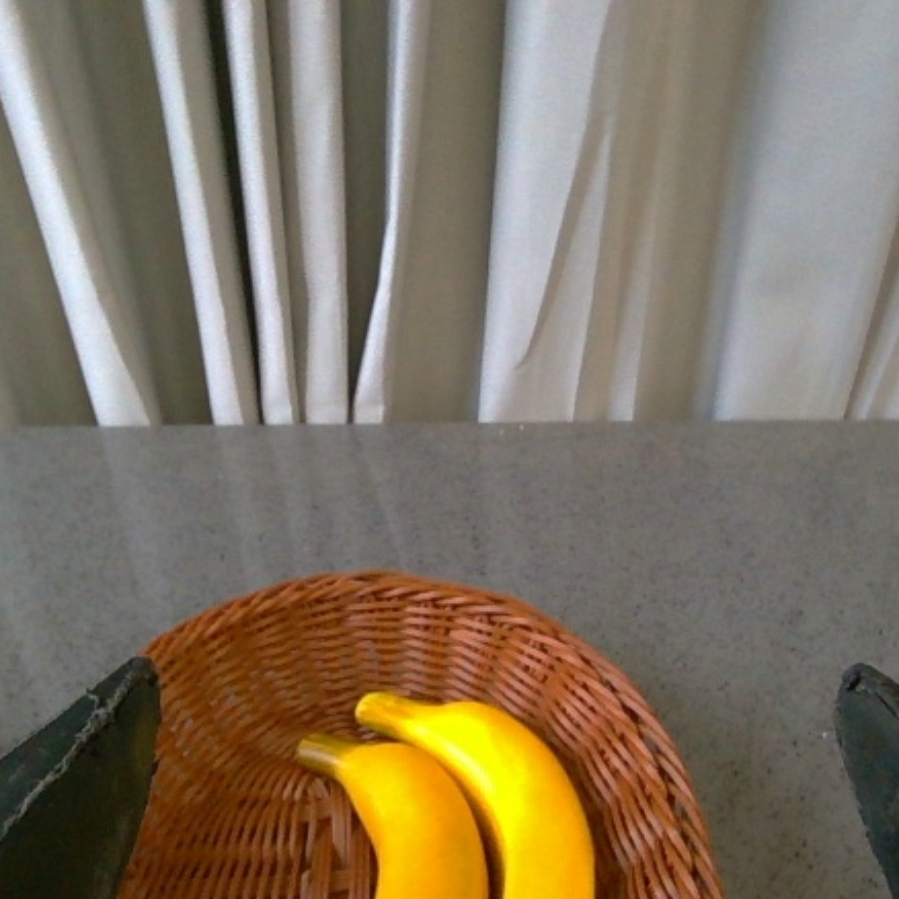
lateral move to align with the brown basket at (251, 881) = 7.6 centimetres to the left
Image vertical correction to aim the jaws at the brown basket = down
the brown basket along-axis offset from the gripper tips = 11.6 centimetres
